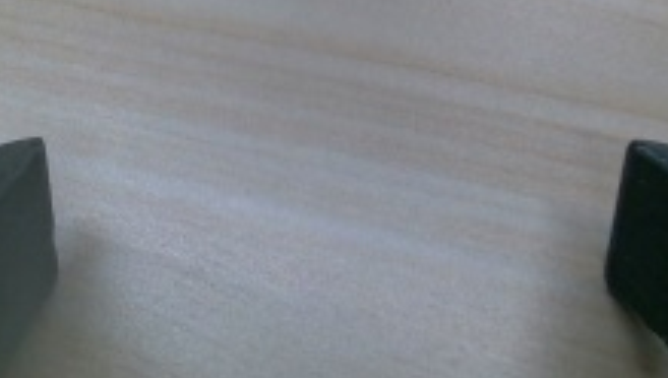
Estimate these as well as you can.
more remote of the point at (391, 187) and the point at (41, 181)	point at (391, 187)
camera range to the point at (306, 239) (cm)	10.6
direct distance the point at (477, 50)–the point at (41, 181) (cm)	8.0
estimated depth of the point at (574, 62) (cm)	12.4
the point at (138, 303) z-depth (cm)	9.9
camera-to-point at (477, 50) distance (cm)	12.3
3D distance between the point at (138, 303) and the point at (574, 62) (cm)	8.7
